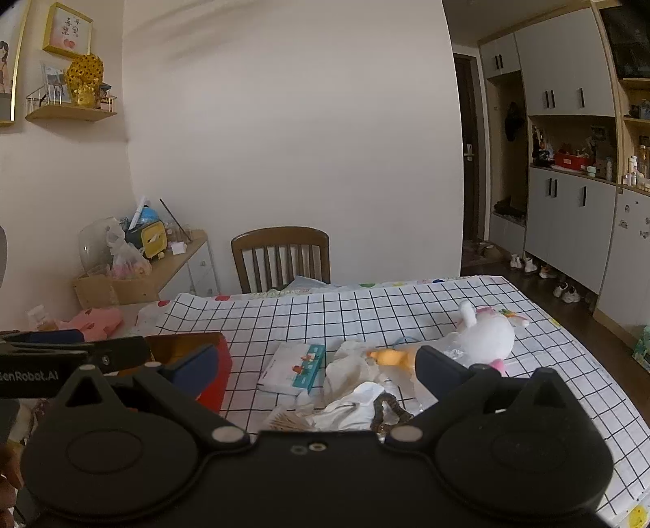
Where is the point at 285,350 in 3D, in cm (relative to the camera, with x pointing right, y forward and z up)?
(-5.9, 52.4, -13.0)

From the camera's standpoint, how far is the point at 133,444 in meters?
0.05

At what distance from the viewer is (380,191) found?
4.413 feet

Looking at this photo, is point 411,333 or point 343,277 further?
point 343,277

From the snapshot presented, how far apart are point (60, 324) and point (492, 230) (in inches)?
136.89

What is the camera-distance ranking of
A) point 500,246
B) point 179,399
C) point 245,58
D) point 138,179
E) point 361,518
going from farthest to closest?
1. point 500,246
2. point 138,179
3. point 245,58
4. point 179,399
5. point 361,518

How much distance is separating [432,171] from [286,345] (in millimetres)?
1165

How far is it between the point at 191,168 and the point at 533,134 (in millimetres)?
2669

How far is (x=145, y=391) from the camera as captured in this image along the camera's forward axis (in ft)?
0.23

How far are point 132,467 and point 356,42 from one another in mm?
1520

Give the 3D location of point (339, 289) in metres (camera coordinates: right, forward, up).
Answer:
(0.052, 0.767, -0.030)

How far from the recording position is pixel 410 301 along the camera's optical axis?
0.68 m

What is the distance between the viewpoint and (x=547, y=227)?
6.437 feet

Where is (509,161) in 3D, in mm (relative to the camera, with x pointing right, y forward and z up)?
(1995, 2547, 1220)

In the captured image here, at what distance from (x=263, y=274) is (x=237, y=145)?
61.5 centimetres

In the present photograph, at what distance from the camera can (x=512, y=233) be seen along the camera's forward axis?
248.2 cm

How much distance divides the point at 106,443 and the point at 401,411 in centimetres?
40.4

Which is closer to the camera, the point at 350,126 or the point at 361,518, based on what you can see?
the point at 361,518

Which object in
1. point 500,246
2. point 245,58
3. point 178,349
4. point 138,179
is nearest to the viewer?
point 178,349

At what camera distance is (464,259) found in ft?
8.81

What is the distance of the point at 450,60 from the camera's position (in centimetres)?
109.4

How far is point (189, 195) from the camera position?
1.29 m

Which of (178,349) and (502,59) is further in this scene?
(502,59)
